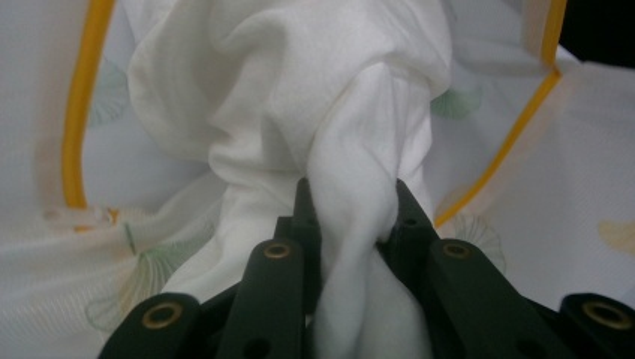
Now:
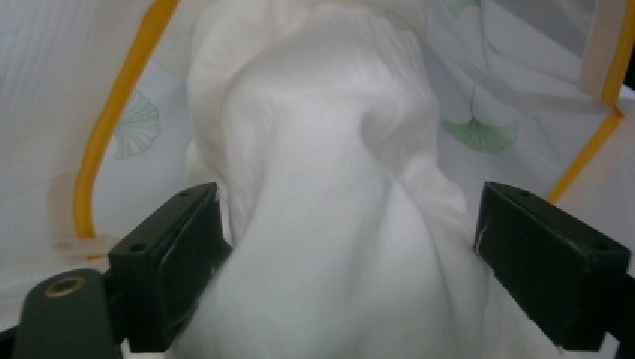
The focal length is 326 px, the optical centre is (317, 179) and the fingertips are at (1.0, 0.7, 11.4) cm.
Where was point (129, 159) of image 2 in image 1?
[100, 126]
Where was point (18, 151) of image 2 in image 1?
out of view
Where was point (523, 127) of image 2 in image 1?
[485, 92]
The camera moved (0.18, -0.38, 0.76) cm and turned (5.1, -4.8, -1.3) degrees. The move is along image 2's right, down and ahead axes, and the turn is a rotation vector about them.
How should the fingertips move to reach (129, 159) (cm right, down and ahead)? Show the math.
In image 1: (100, 126)
Lens distortion: small
Corrected for the turn = (100, 126) rotated by (-5.1, 4.8, 1.3) degrees = (140, 153)
Shift in x = 140 − 129 = 11 px
Pixels from centre = 140 − 317 = -177 px
Depth = (focal length × move right − pixels from centre × move ahead) / shift = (326 × 0.18 − (-177) × 0.76) / 11 = (58.68 − (-134.52)) / 11 = 193.2 / 11 = 17.6 cm
Right of the camera = (x − centre x) × depth / focal length = (129 − 317) × 17.6 / 326 = -10.1 cm
Down from the camera = (y − centre y) × depth / focal length = (159 − 179) × 17.6 / 326 = -1.1 cm
From the fingertips = (right, down, depth) − fingertips = (-10.1, -1.1, 17.6) − (1.0, 0.7, 11.4) = (-11.1, -1.8, 6.2) cm
Is that point where the fingertips would close? no
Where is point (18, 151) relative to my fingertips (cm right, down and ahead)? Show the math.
In image 1: out of view, so can't triangulate
Depth ≈ 17.6 cm
Right of the camera ≈ -16.3 cm
Down from the camera ≈ -1.5 cm
From the fingertips = (right, down, depth) − fingertips = (-16.3, -1.5, 17.6) − (1.0, 0.7, 11.4) = (-17.3, -2.2, 6.2) cm
Is that point where the fingertips would close? no
